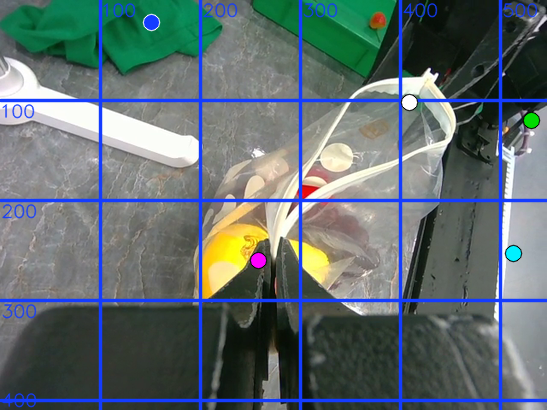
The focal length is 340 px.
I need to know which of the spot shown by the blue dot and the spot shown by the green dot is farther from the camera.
spot shown by the green dot
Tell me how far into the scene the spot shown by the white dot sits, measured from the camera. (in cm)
22.7
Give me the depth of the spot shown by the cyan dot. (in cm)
48.6
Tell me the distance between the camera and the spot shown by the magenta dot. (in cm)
12.2
